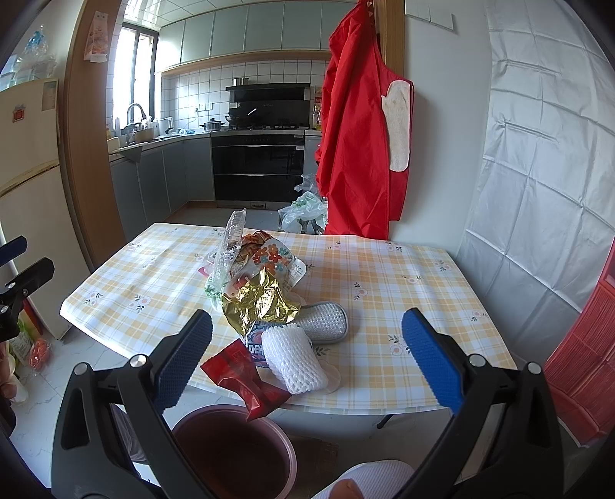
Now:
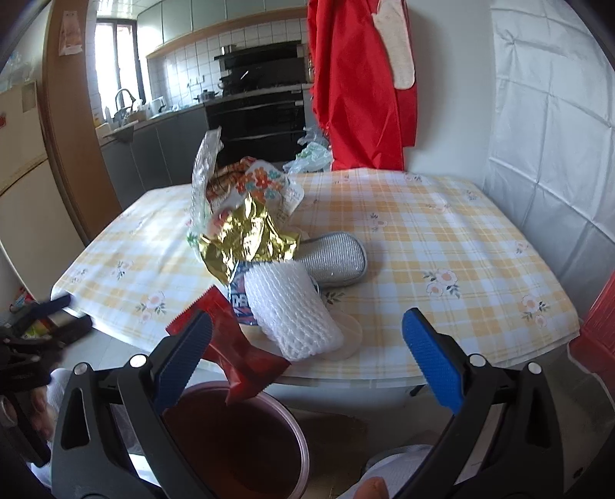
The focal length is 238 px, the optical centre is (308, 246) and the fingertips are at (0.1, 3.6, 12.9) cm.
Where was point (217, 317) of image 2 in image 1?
[241, 361]
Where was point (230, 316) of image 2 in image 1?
[249, 361]
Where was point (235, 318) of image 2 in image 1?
[253, 362]
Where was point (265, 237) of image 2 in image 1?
[274, 302]
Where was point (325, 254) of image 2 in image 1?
[318, 319]
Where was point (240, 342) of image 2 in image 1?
[256, 378]
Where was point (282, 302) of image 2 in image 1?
[290, 356]
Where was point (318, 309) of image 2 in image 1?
[313, 362]
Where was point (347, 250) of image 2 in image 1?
[334, 317]
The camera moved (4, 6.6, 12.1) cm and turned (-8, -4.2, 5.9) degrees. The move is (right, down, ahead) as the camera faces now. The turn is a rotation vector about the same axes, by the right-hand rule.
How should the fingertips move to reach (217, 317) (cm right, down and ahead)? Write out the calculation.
Same point in image 1: (241, 361)
Lens distortion: large, but it has little effect on this depth
Corrected for the turn = (241, 361) rotated by (8, 4.2, -5.9) degrees = (272, 326)
Disparity in x = 272 - 217 = 55 px
Pixels from centre = 272 - 308 = -36 px
Depth = (focal length * move right - pixels from centre * move ahead) / disparity = (238 * 4 - (-36) * 12.1) / 55 = (952 - (-435.6)) / 55 = 1387.6 / 55 = 25.2 cm
Right of the camera ~ -10.5 cm
Down from the camera ~ 8.3 cm
From the fingertips = (right, down, depth) - fingertips = (-10.5, 8.3, 25.2) - (0.1, 3.6, 12.9) = (-10.6, 4.7, 12.3) cm
Between the fingers? no
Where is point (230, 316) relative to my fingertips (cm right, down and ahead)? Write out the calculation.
Same point in image 1: (249, 361)
Lens distortion: large, but it has little effect on this depth
Corrected for the turn = (249, 361) rotated by (8, 4.2, -5.9) degrees = (280, 325)
Disparity in x = 280 - 230 = 50 px
Pixels from centre = 280 - 308 = -28 px
Depth = (focal length * move right - pixels from centre * move ahead) / disparity = (238 * 4 - (-28) * 12.1) / 50 = (952 - (-338.8)) / 50 = 1290.8 / 50 = 25.8 cm
Right of the camera ~ -9.1 cm
Down from the camera ~ 8.2 cm
From the fingertips = (right, down, depth) - fingertips = (-9.1, 8.2, 25.8) - (0.1, 3.6, 12.9) = (-9.2, 4.6, 12.9) cm
Between the fingers? no
